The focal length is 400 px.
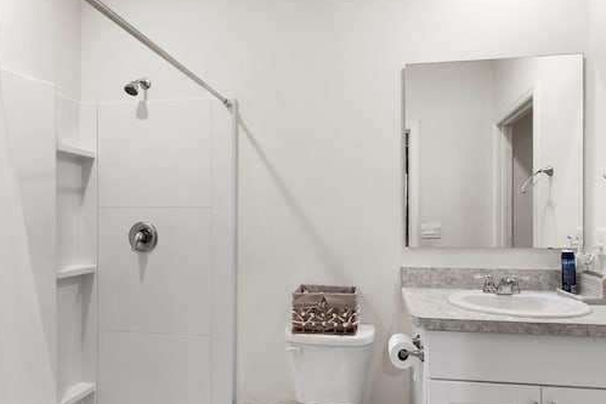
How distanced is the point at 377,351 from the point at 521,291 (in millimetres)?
714

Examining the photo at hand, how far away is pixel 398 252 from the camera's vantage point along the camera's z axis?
6.16 ft

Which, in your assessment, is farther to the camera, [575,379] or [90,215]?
[90,215]

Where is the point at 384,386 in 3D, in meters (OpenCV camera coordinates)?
(0.39, 0.89, 1.85)

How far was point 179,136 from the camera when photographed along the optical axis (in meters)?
2.03

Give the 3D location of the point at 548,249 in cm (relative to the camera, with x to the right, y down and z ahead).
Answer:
(112, 22, 175)

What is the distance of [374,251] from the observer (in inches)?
74.5

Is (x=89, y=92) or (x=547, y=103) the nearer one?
(x=547, y=103)

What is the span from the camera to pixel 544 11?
1816 millimetres

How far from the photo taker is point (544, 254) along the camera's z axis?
5.78 ft

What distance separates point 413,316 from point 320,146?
969 mm

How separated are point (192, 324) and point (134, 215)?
0.62 m

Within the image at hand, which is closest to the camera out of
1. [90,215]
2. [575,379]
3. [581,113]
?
[575,379]

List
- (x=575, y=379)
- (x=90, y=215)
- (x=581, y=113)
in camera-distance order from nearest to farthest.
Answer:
(x=575, y=379), (x=581, y=113), (x=90, y=215)

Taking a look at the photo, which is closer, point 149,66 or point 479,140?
point 479,140

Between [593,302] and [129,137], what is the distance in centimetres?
219

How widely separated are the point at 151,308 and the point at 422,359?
1.35 meters

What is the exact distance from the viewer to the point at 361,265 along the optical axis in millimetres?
1897

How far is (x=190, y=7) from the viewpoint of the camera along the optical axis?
6.97 feet

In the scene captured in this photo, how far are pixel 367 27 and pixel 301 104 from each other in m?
0.49

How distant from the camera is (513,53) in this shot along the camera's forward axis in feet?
6.04

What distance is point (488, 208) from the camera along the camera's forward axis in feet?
5.91

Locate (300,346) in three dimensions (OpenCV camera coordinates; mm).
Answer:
(-8, 613, 1658)
